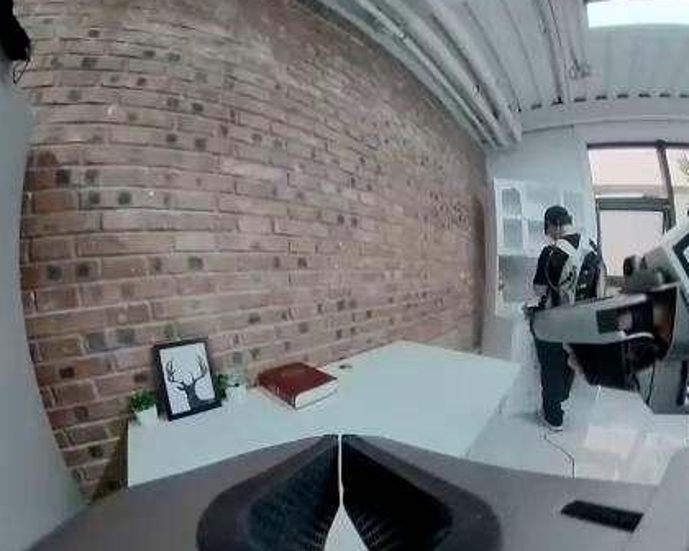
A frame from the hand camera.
Question: Which one's further back, the spot at (x=440, y=136) or the spot at (x=197, y=205)?
Answer: the spot at (x=440, y=136)

Question: Tell me the distance from the camera to the spot at (x=540, y=407).
Answer: about 151.1cm

Question: Need depth of the spot at (x=565, y=287) from the camera.
Answer: about 131.1cm

